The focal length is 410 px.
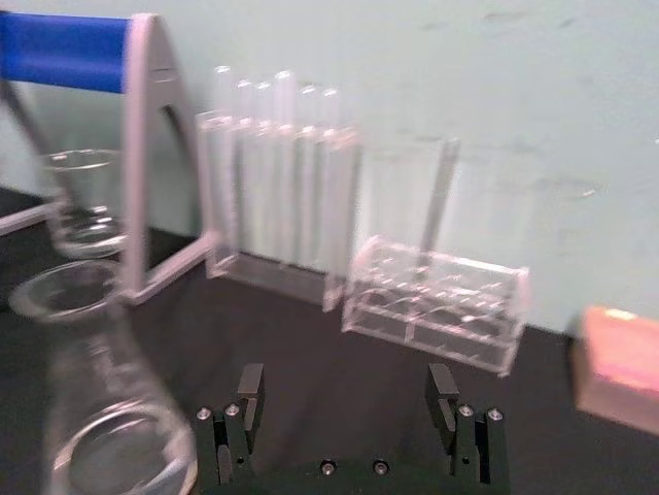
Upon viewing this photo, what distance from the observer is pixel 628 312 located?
381 millimetres

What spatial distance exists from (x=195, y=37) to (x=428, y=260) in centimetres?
35.3

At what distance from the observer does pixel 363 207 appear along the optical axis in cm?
45.0

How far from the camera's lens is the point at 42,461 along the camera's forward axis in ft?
0.87

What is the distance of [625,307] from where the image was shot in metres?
0.38

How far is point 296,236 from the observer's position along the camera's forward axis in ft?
1.62

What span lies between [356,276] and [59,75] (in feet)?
1.19

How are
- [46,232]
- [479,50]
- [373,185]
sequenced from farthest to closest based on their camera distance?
1. [46,232]
2. [373,185]
3. [479,50]

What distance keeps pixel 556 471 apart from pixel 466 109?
0.973 ft

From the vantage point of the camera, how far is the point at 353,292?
0.40 metres

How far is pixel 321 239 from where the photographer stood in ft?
1.59

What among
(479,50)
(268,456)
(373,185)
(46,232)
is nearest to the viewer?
(268,456)

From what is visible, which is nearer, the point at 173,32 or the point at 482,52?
the point at 482,52

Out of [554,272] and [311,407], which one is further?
[554,272]

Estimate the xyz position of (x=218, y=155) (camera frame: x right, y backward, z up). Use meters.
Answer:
(-0.115, -0.430, 0.098)

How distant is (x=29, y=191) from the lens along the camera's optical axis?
2.209 ft

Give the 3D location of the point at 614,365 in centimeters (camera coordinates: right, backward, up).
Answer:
(21.8, -30.4, -8.9)

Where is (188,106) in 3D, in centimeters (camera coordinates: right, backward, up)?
(-14.6, -42.6, 14.9)

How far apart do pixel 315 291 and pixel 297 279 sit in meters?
0.03

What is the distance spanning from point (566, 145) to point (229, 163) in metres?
0.32

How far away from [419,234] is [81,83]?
0.38 m

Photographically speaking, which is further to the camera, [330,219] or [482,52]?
[330,219]

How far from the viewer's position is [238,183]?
0.47 metres
